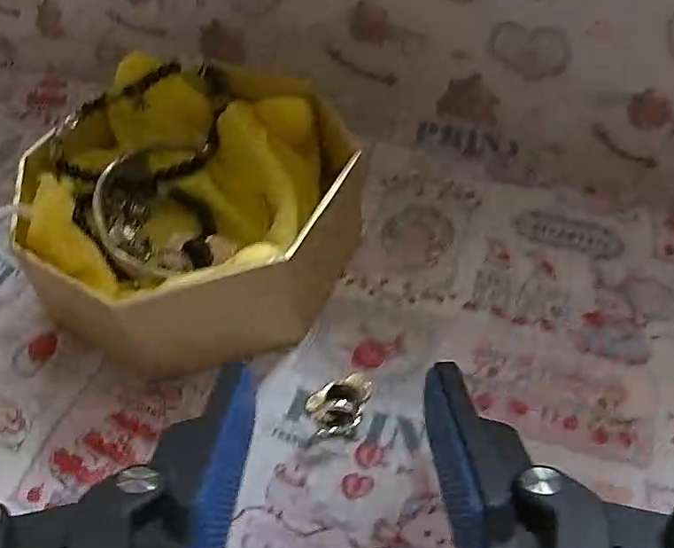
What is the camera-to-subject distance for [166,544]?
0.229 ft

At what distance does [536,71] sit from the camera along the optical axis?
8.49 inches

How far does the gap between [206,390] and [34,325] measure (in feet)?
0.238

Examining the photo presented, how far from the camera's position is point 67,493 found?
137mm

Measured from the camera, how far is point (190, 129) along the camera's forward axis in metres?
0.220

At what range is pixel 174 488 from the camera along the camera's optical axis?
3.09 inches

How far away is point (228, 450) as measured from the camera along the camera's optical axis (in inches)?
3.72

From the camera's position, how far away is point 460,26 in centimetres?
21.4

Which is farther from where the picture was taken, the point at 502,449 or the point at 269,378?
the point at 269,378

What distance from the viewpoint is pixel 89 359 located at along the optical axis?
0.551 ft

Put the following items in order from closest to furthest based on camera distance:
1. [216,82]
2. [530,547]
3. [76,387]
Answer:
1. [530,547]
2. [76,387]
3. [216,82]

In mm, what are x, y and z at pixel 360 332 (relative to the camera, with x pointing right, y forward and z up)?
(8, 175, -19)

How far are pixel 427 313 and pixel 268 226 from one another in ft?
0.198

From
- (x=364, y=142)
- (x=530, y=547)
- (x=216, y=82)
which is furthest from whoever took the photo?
(x=364, y=142)

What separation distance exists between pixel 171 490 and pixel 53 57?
1.104 feet

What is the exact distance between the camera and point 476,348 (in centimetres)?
16.8

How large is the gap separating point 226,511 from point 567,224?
170 mm

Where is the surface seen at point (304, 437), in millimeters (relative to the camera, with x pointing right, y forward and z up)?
(-9, 152, -47)

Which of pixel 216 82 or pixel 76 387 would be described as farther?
pixel 216 82

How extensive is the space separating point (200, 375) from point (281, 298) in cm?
3.9

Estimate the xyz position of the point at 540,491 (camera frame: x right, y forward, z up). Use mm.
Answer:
(30, 73, -33)

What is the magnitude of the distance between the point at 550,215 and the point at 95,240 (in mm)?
173

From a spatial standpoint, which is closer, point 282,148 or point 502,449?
point 502,449
